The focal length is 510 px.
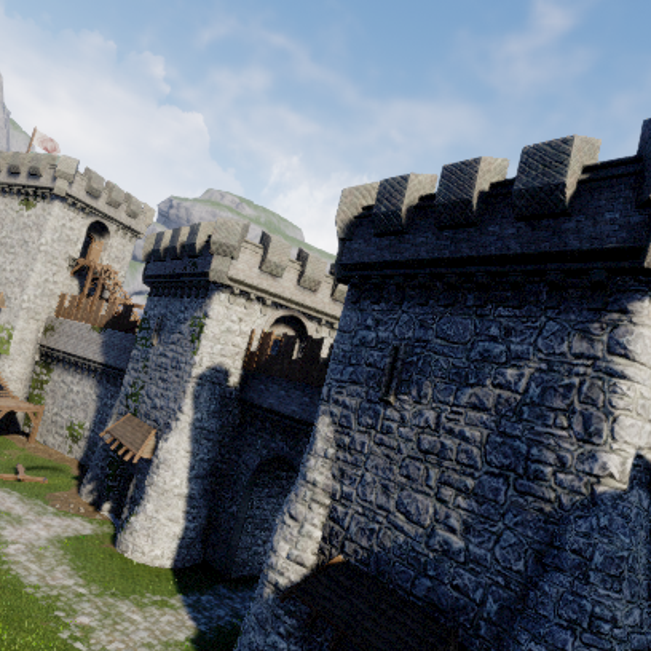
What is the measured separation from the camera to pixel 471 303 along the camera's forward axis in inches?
550

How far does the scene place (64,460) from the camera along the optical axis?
37.2 meters

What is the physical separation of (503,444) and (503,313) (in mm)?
3321

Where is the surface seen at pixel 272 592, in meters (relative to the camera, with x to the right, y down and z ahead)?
(-1.69, 8.46, 15.99)

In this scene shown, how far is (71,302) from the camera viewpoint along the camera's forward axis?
144 ft

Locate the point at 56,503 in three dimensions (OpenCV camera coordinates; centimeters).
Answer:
(-1538, 1020, 2913)

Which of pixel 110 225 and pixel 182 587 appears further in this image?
pixel 110 225

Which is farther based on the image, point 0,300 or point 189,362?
point 0,300

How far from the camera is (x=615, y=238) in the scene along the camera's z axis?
1100cm

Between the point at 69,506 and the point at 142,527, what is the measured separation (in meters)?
7.63

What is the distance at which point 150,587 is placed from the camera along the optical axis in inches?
844

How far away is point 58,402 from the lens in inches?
1618

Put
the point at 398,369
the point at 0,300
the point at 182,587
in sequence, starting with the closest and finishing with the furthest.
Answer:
the point at 398,369 → the point at 182,587 → the point at 0,300

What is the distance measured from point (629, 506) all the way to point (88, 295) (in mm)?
45969

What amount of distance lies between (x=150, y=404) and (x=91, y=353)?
13.5 meters

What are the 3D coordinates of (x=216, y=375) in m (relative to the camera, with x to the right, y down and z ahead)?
(-5.64, 2.61, 26.37)

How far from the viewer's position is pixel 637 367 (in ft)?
34.6

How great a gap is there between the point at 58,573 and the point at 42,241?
101 ft

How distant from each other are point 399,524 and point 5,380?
39.3 meters

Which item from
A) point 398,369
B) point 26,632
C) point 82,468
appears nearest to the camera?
point 398,369

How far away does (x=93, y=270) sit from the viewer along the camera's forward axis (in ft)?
147

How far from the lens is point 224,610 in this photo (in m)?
21.3

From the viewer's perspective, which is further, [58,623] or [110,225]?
[110,225]
